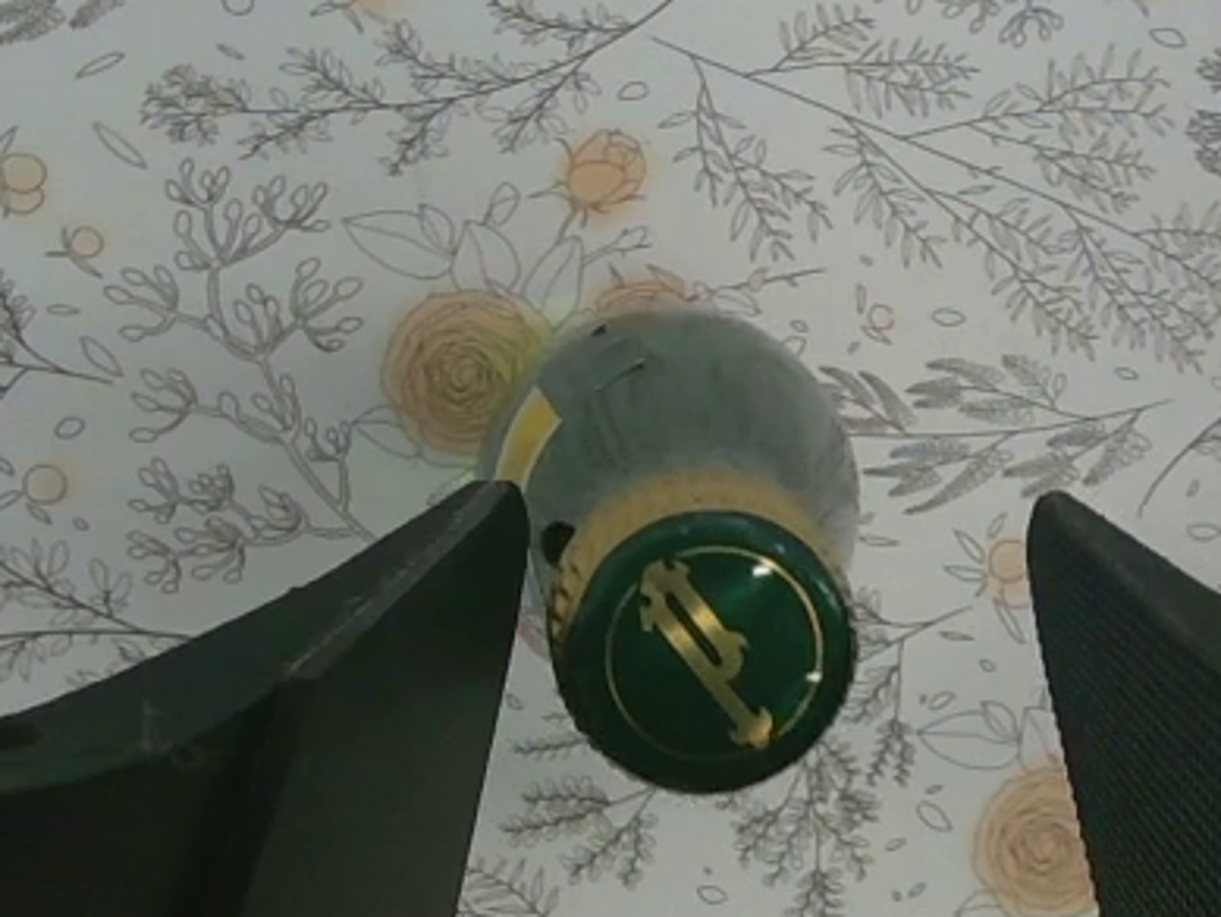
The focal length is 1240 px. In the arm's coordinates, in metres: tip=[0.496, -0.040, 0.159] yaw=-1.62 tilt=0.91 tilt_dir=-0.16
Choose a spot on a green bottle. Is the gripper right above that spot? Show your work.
Green bottle: pixel (688, 566)
Spot straight below the gripper: (767, 515)
Offset right in the picture ≈ -0.013 m
Offset up in the picture ≈ -0.001 m
Picture right, in the arm's axes = (cos(yaw), sin(yaw)) = (cos(-1.62), sin(-1.62)) = (-0.049, -0.999)
Picture up, in the arm's axes = (-sin(yaw), cos(yaw)) = (0.999, -0.049)
Move = offset right · picture right + offset up · picture up = -0.013 · (-0.049, -0.999) + (-0.001) · (0.999, -0.049) = (0.000, 0.013) m
Target = tip + move = (0.496, -0.040) + (0.000, 0.013) = (0.496, -0.027) m
Length of the move = √(0.000² + 0.013²) = 0.013 m
Lined up (within 0.02 m)? 0.013 < 0.02, so yes
